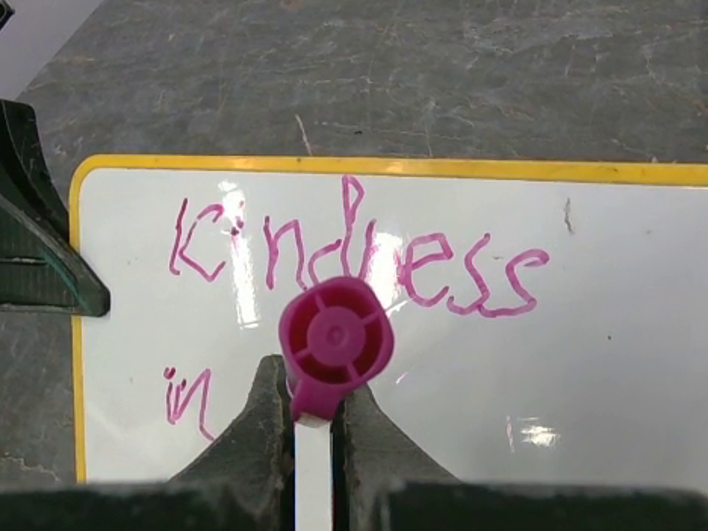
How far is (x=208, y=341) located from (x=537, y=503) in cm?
22.0

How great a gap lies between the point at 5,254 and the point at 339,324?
0.26 meters

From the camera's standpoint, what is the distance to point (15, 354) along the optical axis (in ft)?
1.38

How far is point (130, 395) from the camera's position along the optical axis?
0.867 feet

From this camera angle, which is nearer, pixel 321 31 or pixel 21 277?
pixel 21 277

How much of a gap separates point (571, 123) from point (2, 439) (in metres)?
0.42

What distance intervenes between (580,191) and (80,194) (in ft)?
0.70

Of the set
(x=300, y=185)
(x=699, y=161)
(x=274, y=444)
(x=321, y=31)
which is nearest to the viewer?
(x=274, y=444)

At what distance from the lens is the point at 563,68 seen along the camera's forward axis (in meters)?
0.38

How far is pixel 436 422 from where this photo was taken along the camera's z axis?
19.8 cm

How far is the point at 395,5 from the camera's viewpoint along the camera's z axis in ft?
1.55

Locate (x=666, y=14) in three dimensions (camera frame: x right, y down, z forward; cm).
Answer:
(19.1, -15.3, 38.0)

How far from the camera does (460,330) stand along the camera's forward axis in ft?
0.63

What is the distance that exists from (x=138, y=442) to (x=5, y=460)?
0.18 m

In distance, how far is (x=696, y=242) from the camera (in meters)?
0.16

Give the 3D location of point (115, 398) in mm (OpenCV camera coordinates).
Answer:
(-112, 62, 268)

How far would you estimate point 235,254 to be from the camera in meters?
0.23

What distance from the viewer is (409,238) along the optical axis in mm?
199

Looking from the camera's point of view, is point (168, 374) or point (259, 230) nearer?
point (259, 230)

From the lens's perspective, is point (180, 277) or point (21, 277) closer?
point (180, 277)

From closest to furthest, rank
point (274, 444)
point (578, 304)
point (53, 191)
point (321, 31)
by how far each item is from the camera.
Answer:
1. point (274, 444)
2. point (578, 304)
3. point (53, 191)
4. point (321, 31)

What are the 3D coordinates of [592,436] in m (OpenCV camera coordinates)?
(0.071, 0.051, 0.176)

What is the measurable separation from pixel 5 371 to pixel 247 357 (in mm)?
284
